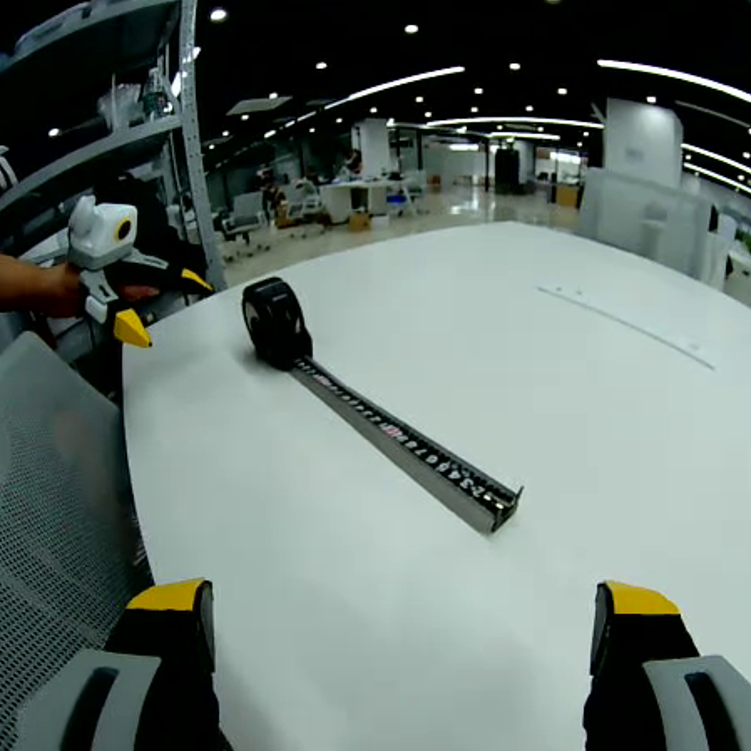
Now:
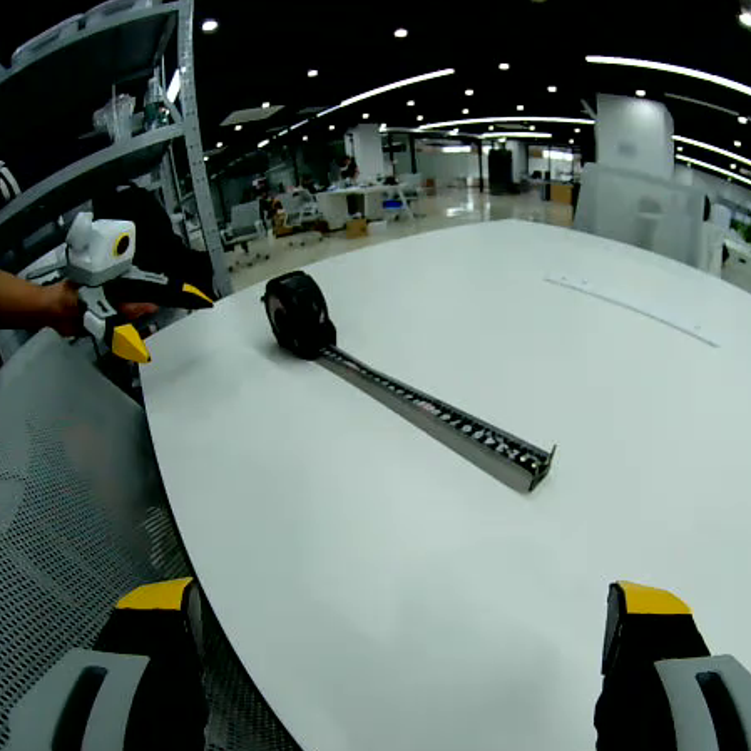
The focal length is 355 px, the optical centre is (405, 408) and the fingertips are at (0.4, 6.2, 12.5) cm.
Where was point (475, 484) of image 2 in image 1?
[437, 520]
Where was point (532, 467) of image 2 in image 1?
[496, 507]
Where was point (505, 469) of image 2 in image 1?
[468, 507]
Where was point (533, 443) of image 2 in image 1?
[500, 481]
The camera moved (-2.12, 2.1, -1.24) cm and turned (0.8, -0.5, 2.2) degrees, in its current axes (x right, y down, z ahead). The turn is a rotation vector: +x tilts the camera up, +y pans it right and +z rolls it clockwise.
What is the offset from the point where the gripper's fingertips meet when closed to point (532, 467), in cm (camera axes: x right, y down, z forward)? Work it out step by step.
In image 1: (496, 507)
Lens distortion: small
With the camera's turn undone = (496, 507) rotated by (-0.8, 0.5, -2.2) degrees = (504, 509)
Disparity in y = 509 − 467 = 42 px
Pixels from centre = 509 − 408 = 101 px
Depth = (focal length × move down − pixels from centre × move ahead) ÷ disparity = (355 × 2.1 − 101 × (-1.24)) ÷ 42 = (745.5 − (-125.24)) ÷ 42 = 870.74 ÷ 42 = 20.7 cm
Right of the camera ≈ 7.8 cm
Down from the camera ≈ 3.6 cm
From the fingertips = (right, down, depth) − fingertips = (7.8, 3.6, 20.7) − (0.4, 6.2, 12.5) = (7.4, -2.6, 8.2) cm
Between the fingers? no
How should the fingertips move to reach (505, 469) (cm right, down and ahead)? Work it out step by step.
In image 1: (468, 507)
Lens distortion: small
With the camera's turn undone = (468, 507) rotated by (-0.8, 0.5, -2.2) degrees = (475, 510)
Disparity in y = 510 − 469 = 41 px
Pixels from centre = 510 − 408 = 102 px
Depth = (focal length × move down − pixels from centre × move ahead) ÷ disparity = (355 × 2.1 − 102 × (-1.24)) ÷ 41 = (745.5 − (-126.48)) ÷ 41 = 871.98 ÷ 41 = 21.3 cm
Right of the camera ≈ 6.2 cm
Down from the camera ≈ 3.8 cm
From the fingertips = (right, down, depth) − fingertips = (6.2, 3.8, 21.3) − (0.4, 6.2, 12.5) = (5.8, -2.4, 8.8) cm
Between the fingers? no
